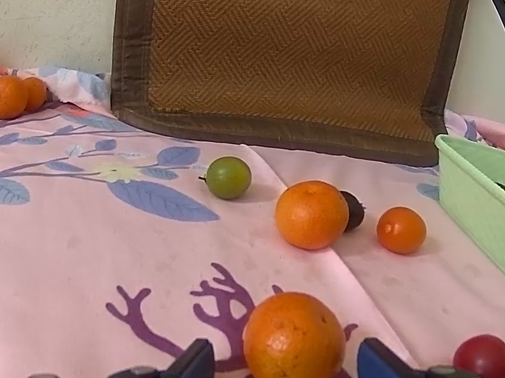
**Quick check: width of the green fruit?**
2.7 cm.

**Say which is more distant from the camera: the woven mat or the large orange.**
The woven mat.

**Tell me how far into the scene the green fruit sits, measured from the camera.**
26.7 cm.

